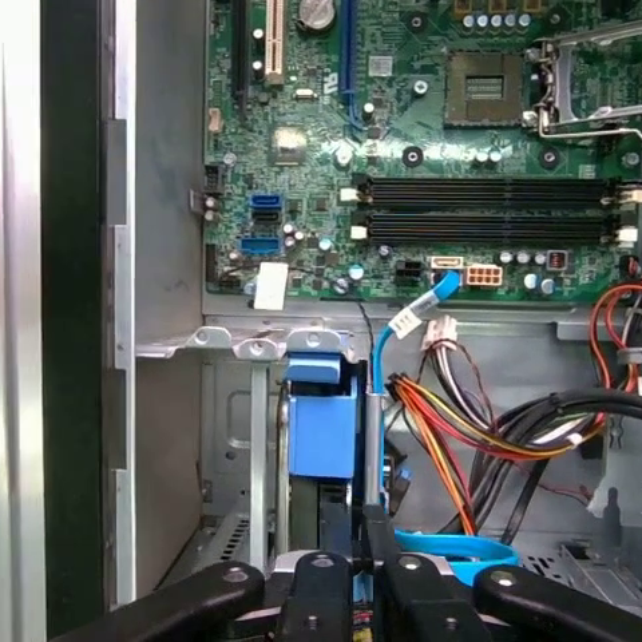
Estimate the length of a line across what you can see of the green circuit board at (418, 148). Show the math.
Physical span ~ 24.6 cm
Edge pixels: (206, 146), (641, 152)
Span in the image = sqrt((641 - 206)**2 + (152 - 146)**2) = 435 px
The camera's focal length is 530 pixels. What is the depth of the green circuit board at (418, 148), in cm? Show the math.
Distance = focal length * physical span / span in the image = 530 * 24.6 / 435 = 30.0 cm
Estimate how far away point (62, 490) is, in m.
0.16
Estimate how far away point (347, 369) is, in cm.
17.5
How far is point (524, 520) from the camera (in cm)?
32.1
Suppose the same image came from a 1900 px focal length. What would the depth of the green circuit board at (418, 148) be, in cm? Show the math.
Distance = focal length * physical span / span in the image = 1900 * 24.6 / 435 = 107.4 cm
